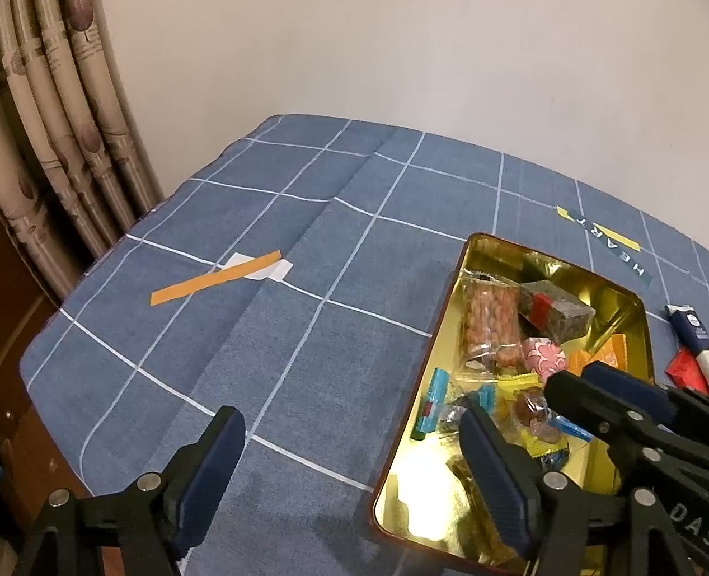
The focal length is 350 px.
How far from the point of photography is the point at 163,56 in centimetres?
55.1

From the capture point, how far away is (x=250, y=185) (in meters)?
0.42

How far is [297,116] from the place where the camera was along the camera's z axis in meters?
0.56

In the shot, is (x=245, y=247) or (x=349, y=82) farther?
(x=349, y=82)

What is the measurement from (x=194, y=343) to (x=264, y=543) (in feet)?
0.56

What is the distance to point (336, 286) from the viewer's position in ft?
0.99

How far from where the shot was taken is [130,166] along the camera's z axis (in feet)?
2.53

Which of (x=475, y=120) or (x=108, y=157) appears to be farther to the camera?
(x=108, y=157)

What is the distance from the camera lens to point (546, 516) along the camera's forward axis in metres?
0.06

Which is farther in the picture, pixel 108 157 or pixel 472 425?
pixel 108 157

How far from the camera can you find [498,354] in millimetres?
231

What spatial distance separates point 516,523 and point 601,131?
0.54 metres

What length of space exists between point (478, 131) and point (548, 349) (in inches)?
15.04

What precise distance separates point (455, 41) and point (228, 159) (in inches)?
14.77

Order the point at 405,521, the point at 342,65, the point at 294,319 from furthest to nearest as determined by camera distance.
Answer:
the point at 342,65 → the point at 294,319 → the point at 405,521

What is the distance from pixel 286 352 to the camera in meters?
0.26

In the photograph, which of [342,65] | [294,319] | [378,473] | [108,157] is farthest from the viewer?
[108,157]

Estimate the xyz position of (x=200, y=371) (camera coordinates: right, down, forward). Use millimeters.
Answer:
(-122, 64, 248)

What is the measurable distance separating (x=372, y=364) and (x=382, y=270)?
9.7 centimetres

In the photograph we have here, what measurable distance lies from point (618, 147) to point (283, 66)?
1.833 feet

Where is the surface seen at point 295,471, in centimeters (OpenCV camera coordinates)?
(-3.9, 11.8, 20.0)

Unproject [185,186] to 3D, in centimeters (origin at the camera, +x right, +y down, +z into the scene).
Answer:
(-23.5, -14.7, 42.9)

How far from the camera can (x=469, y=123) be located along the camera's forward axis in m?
0.47
